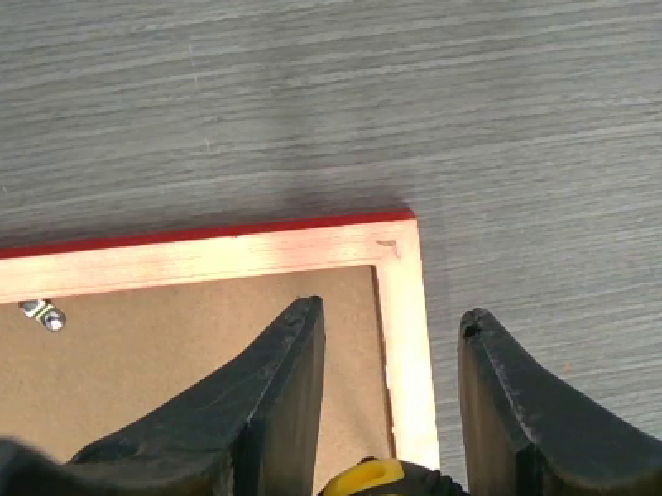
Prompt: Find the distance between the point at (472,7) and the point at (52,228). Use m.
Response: 0.170

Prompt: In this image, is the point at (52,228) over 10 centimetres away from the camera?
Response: Yes

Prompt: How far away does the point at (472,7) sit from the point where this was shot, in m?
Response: 0.248

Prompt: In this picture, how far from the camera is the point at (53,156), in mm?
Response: 263

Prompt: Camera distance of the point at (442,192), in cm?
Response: 26.3

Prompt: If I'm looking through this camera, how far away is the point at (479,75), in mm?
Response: 253

